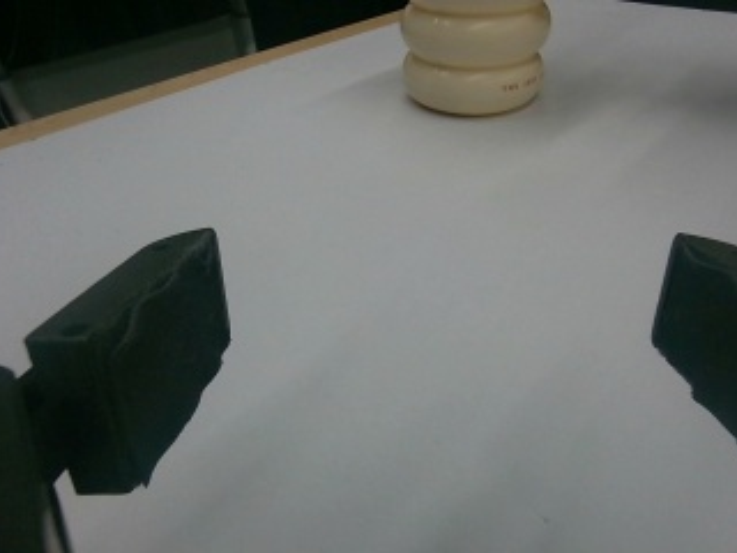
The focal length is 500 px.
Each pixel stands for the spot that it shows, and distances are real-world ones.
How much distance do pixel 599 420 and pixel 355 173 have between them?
0.196 metres

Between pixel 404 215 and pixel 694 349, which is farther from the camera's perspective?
pixel 404 215

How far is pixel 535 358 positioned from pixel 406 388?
5.0 cm

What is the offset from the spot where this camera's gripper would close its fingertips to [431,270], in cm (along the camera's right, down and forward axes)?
(1.1, -0.5, 11.5)

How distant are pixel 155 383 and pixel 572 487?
0.404 ft

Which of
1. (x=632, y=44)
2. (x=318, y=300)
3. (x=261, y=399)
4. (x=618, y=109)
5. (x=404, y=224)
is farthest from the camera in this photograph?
(x=632, y=44)

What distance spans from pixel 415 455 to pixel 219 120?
305 mm

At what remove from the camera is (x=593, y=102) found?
0.359 m

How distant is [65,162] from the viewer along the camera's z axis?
0.337 meters

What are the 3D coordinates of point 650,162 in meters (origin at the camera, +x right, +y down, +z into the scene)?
(0.170, -0.069, 0.287)

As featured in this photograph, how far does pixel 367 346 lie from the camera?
0.636ft

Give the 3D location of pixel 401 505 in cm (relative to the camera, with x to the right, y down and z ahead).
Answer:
(1.0, 6.7, 14.5)

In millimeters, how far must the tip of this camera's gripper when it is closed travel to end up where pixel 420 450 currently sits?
71

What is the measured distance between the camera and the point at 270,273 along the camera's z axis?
23.3cm

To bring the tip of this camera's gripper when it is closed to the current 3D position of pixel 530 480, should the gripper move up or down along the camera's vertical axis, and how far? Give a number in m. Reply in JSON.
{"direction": "down", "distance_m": 0.059}

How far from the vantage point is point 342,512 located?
0.475ft

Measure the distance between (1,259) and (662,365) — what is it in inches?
11.85

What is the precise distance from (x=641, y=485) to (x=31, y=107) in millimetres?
1772

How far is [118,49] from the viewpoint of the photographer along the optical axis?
1.614 m

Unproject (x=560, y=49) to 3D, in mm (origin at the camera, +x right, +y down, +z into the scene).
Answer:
(182, -215, 459)

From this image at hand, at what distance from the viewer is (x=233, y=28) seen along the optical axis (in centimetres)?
182.6

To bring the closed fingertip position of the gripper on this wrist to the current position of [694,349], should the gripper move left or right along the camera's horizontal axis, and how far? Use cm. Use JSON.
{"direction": "right", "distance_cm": 3.6}

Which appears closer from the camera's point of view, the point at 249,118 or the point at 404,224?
the point at 404,224

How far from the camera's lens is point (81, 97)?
5.203 ft

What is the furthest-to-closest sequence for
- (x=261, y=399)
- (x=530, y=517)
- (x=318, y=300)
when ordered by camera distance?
(x=318, y=300) → (x=261, y=399) → (x=530, y=517)

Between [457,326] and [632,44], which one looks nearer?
[457,326]

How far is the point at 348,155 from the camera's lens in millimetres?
319
